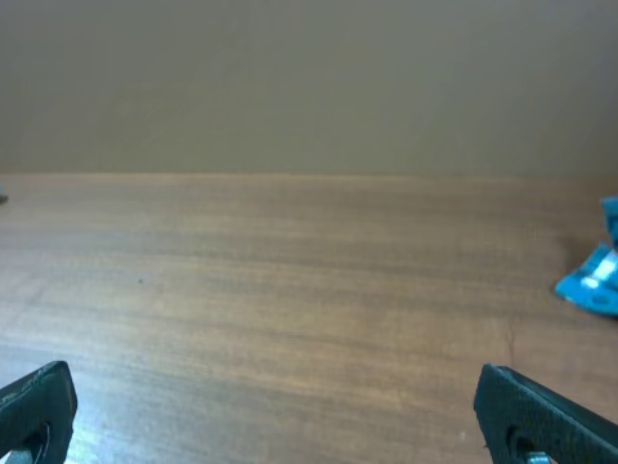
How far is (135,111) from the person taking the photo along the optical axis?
632 millimetres

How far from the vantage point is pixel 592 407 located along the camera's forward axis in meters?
0.271

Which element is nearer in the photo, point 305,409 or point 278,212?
point 305,409

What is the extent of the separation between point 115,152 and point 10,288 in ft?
1.042

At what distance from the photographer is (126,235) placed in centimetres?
51.0

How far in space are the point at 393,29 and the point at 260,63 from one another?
17.4 cm

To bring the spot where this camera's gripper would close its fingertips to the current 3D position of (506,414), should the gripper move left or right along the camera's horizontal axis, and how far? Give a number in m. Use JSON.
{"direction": "right", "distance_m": 0.046}

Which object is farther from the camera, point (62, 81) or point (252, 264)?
point (62, 81)

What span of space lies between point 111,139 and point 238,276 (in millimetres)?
408

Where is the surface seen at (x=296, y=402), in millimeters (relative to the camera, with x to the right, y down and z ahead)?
(-9, 117, 287)

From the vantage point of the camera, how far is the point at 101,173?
703mm

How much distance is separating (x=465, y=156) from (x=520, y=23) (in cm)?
16.3

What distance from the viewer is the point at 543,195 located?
1.688ft

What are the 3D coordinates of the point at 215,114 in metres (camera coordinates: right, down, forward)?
(-0.138, -0.173, 0.606)

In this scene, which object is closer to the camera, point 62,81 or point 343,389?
point 343,389

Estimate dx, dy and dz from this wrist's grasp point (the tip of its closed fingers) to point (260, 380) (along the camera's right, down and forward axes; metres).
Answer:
(-0.030, 0.074, 0.210)

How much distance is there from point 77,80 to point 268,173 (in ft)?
1.083

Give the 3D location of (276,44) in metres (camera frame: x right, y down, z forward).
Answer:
(-0.043, -0.243, 0.537)

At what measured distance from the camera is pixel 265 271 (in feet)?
1.389

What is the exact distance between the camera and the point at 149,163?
67.6cm

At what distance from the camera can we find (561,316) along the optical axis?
34.1 cm

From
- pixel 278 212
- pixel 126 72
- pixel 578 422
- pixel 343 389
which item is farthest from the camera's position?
pixel 126 72

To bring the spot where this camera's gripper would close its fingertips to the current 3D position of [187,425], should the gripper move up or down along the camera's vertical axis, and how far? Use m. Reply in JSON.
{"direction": "down", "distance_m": 0.096}

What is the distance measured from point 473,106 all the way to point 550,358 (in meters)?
0.336

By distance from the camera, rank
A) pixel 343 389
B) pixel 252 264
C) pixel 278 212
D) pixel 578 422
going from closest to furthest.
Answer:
pixel 578 422 < pixel 343 389 < pixel 252 264 < pixel 278 212

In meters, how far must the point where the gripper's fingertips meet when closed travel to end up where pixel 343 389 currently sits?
0.215

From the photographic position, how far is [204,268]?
1.422 ft
